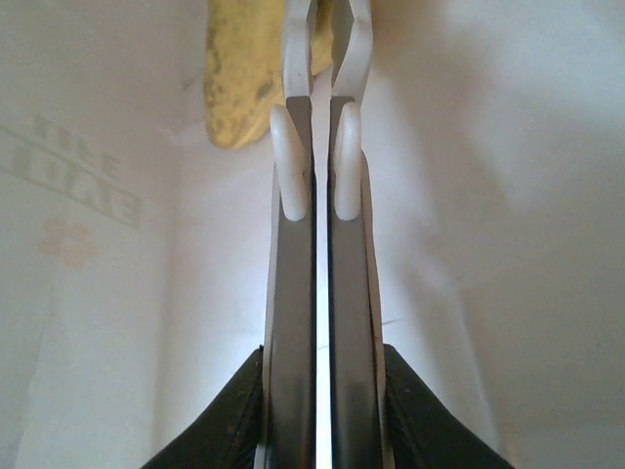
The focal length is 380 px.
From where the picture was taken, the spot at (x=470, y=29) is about 0.169 m away.
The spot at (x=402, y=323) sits 0.175 m from the camera.
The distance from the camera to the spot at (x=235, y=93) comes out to 0.224 m.
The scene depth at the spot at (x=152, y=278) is 0.273 m.
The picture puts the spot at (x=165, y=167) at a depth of 0.277 m.
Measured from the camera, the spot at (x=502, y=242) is 0.155 m away.
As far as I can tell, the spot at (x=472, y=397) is 0.156 m from the camera.
